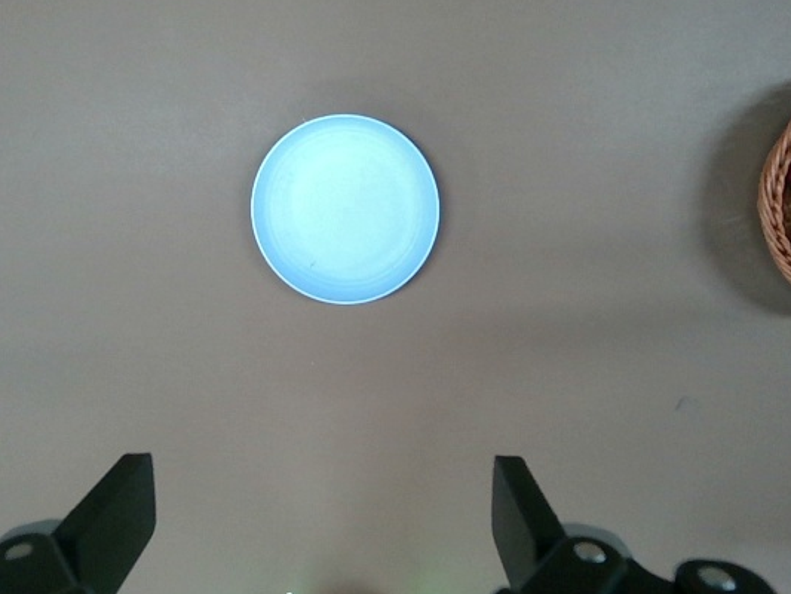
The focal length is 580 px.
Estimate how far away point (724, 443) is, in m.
0.644
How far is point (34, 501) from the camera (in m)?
0.724
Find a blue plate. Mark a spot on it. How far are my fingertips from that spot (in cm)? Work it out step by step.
Where the fingertips would meet: pixel (323, 489), depth ≈ 16.4 cm
Blue plate: pixel (346, 205), depth ≈ 62.2 cm
Forward = object depth − fingertip depth = 62.2 − 16.4 = 45.8 cm
Right of the fingertips ≈ -0.4 cm
Down from the fingertips ≈ -13.4 cm
Straight-line distance = √(forward² + right² + down²) = √(45.8² + (-0.4)² + (-13.4)²) = 47.7 cm
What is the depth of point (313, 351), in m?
0.660
